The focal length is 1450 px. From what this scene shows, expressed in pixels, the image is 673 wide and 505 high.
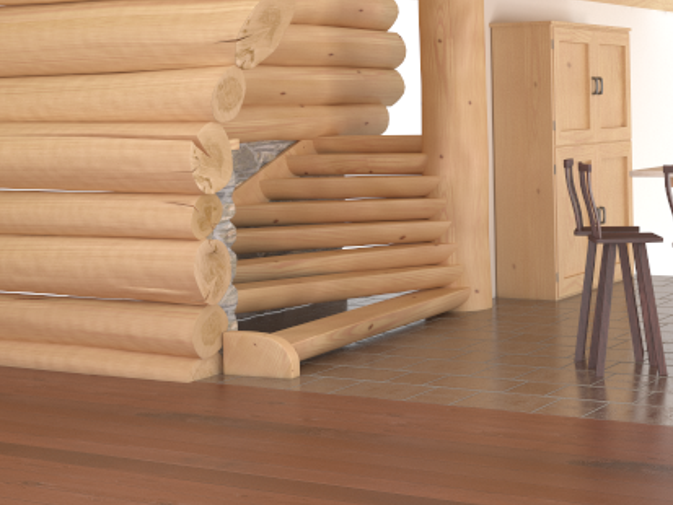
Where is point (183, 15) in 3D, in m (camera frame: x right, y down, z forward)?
(-0.97, -1.51, 9.18)

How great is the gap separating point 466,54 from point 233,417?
4.71 m

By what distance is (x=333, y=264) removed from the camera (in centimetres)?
1116

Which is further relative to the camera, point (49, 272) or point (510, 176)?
point (510, 176)

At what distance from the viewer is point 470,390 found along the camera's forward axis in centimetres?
870

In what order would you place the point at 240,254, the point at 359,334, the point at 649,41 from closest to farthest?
the point at 359,334 → the point at 240,254 → the point at 649,41

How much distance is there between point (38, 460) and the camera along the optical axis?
7364 mm

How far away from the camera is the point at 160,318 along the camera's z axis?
941cm

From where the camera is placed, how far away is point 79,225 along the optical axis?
9696 millimetres

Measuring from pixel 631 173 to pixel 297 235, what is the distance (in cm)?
312

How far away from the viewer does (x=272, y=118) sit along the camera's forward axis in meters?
11.9

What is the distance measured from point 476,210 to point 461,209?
137mm

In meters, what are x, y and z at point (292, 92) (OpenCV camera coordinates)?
(-0.37, -1.34, 12.05)

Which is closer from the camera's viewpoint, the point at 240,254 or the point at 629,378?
the point at 629,378

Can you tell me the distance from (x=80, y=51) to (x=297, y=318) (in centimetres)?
320

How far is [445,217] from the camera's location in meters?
11.9

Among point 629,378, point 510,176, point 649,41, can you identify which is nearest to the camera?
point 629,378

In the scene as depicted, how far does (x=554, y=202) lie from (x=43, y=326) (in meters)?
4.60

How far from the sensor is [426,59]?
11893 millimetres

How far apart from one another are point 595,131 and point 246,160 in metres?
3.33

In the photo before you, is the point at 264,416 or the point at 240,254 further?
the point at 240,254

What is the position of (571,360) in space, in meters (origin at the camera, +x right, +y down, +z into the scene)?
(1.55, 0.71, 9.54)

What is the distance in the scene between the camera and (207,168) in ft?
30.2
